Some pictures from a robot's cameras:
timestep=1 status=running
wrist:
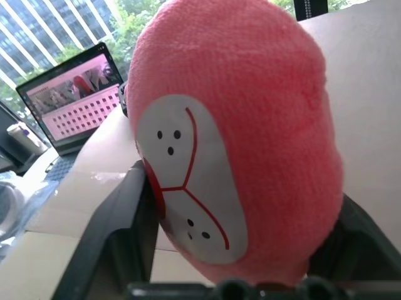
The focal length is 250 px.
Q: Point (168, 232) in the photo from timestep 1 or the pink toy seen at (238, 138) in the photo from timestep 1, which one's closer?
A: the pink toy seen at (238, 138) in the photo from timestep 1
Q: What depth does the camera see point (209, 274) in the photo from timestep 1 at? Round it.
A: approx. 8 cm
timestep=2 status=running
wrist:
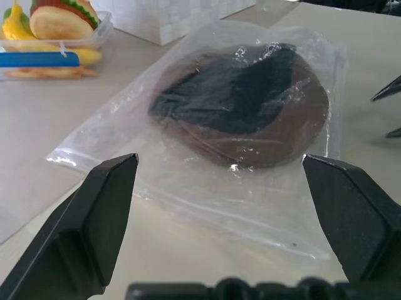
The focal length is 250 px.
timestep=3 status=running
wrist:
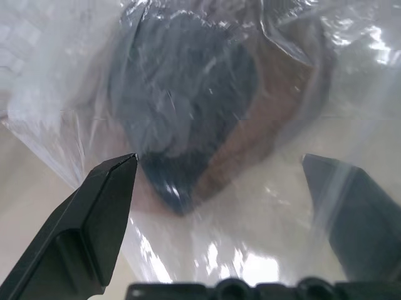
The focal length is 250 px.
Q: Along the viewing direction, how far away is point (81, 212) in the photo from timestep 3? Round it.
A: approx. 6 cm
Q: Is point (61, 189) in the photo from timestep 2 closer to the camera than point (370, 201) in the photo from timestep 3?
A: no
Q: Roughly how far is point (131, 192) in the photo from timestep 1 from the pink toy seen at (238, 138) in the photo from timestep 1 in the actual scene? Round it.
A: approx. 4 cm
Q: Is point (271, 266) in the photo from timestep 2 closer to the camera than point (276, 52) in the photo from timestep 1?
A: no
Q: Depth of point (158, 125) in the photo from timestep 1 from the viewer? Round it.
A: approx. 7 cm
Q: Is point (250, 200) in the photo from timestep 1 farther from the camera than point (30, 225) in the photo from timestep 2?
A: no
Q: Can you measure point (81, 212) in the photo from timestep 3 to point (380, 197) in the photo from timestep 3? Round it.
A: approx. 8 cm
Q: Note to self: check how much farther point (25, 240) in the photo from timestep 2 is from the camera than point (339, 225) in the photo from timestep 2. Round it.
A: approx. 10 cm
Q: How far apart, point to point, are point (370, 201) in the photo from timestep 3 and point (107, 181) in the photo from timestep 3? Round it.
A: approx. 8 cm
